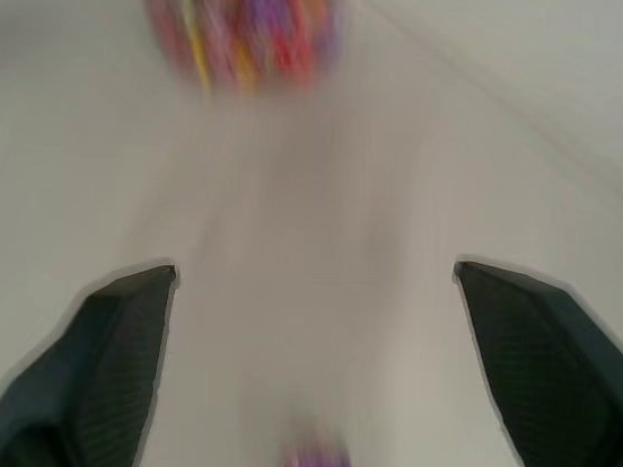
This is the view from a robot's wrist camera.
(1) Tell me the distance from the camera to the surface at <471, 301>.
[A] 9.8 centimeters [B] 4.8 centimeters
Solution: [A]
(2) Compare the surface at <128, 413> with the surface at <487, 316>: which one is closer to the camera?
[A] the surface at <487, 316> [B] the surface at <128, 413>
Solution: [B]
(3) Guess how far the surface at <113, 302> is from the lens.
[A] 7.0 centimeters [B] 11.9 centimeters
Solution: [A]
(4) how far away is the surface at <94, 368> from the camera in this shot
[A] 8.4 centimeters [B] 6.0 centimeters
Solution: [B]
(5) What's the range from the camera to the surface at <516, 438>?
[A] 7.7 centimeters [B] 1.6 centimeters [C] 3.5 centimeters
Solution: [A]
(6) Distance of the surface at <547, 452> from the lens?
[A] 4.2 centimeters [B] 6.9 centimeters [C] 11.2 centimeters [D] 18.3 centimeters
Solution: [B]
